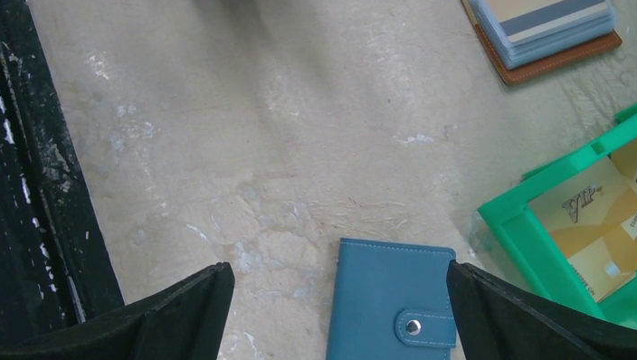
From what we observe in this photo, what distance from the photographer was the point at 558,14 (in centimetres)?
28.2

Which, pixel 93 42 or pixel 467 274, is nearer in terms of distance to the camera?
pixel 467 274

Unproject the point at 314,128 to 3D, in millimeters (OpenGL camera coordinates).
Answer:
(-2, 37, -291)

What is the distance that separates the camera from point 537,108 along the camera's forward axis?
0.290 meters

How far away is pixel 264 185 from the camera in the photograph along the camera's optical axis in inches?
11.19

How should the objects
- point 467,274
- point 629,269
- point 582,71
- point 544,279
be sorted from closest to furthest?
point 467,274
point 544,279
point 629,269
point 582,71

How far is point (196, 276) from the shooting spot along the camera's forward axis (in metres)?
0.125

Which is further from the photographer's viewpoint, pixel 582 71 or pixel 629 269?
pixel 582 71

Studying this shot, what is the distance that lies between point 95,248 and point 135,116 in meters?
0.097

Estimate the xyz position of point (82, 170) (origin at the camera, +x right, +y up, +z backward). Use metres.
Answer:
(-0.167, 0.007, -0.290)

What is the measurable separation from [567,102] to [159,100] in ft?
1.016

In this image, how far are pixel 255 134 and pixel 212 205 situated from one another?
0.060m

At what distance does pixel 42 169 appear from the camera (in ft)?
0.952

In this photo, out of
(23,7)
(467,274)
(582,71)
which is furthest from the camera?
(23,7)

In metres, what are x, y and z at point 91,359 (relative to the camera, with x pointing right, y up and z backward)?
(-0.038, -0.030, -0.068)

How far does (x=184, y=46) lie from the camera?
1.002 feet

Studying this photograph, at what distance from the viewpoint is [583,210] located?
0.265m

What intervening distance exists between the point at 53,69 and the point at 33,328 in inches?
7.25

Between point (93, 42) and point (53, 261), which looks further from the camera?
point (93, 42)

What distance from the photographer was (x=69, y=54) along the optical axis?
12.07 inches

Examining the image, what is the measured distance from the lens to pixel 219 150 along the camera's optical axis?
0.290 meters

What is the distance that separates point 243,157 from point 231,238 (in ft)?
0.190

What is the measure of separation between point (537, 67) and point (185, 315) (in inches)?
11.62
